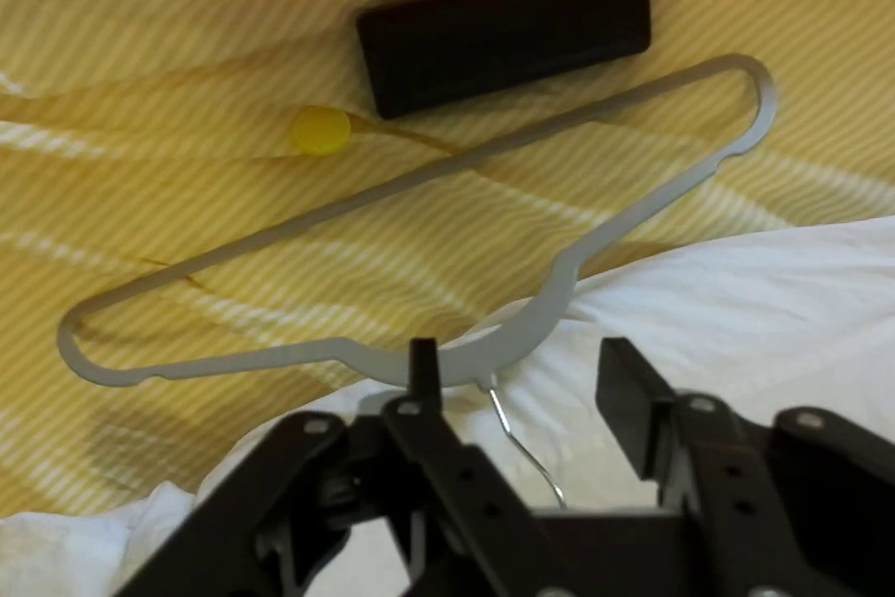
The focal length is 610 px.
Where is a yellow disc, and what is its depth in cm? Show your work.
Location: (322, 123)
Endpoints: (292, 131), (350, 131)
Span in the image = 350 - 292 = 58 px
Physical span ≈ 3.2 cm
Depth = focal length × physical span / span in the image = 610 × 3.2 / 58 = 33.7 cm
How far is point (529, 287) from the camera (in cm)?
37.4
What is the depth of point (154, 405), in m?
0.379
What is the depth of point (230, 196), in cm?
34.5
